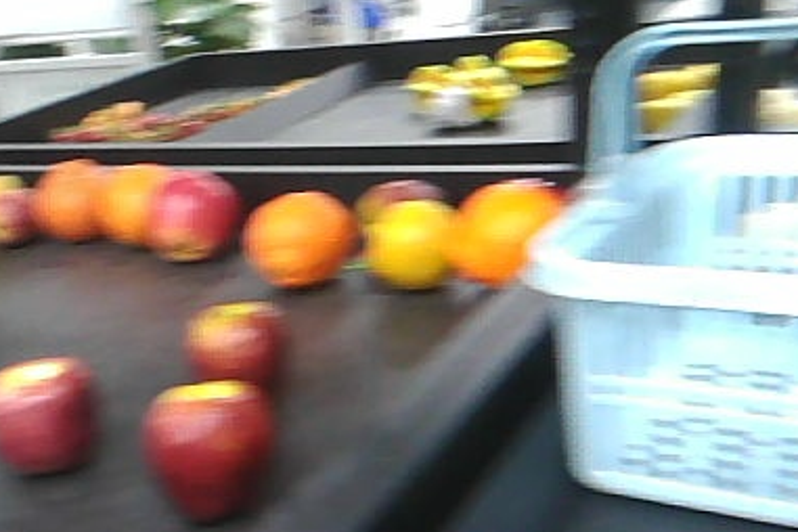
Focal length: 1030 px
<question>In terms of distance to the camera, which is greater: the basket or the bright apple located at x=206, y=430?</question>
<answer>the bright apple</answer>
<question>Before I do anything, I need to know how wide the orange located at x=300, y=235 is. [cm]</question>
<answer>11 centimetres</answer>
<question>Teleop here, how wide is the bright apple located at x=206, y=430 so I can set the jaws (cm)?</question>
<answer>8 centimetres</answer>
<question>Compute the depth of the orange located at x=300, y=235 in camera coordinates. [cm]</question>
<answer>99 centimetres</answer>
